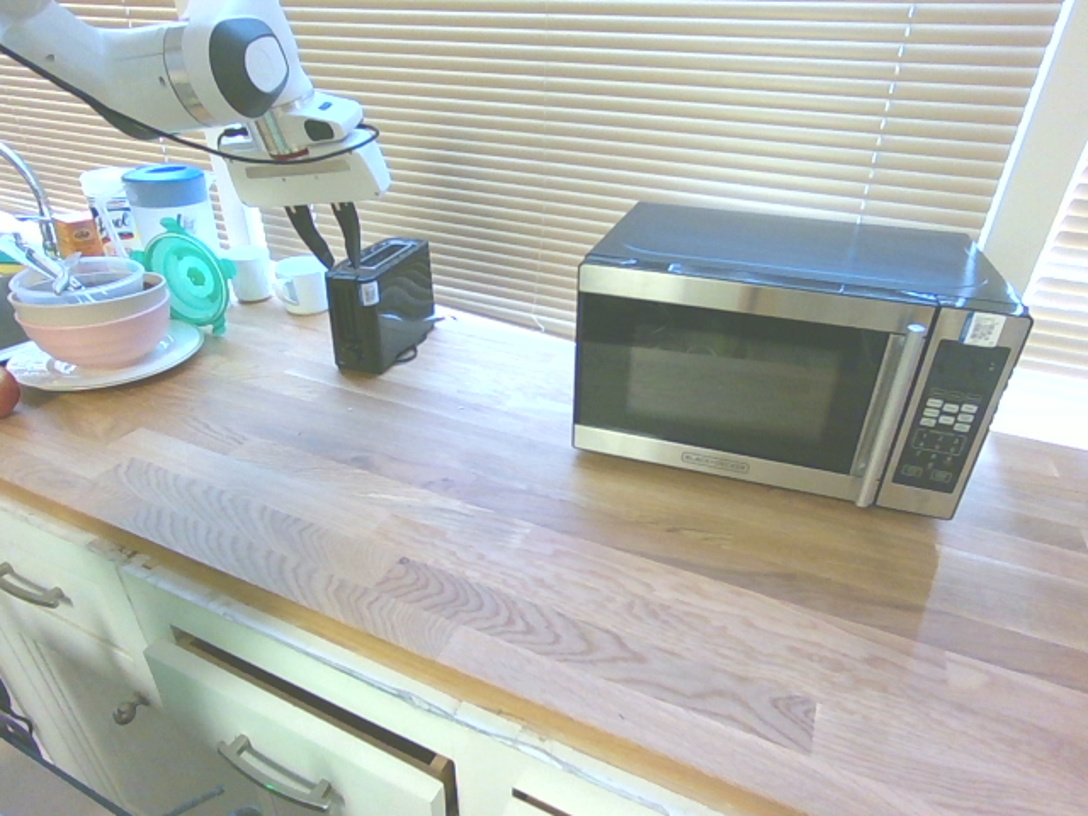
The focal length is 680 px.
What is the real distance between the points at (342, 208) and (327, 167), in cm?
5.5
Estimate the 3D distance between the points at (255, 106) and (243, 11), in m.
0.087
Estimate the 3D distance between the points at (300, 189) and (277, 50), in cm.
17.5
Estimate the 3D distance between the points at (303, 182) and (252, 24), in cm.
19.5
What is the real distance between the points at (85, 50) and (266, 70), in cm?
14.8
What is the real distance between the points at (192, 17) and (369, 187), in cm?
23.3
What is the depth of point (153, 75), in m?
0.620
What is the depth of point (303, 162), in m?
0.788
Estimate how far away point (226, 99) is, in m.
0.628
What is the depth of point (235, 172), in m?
0.812
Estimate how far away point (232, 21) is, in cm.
61.6
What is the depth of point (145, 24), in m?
0.627
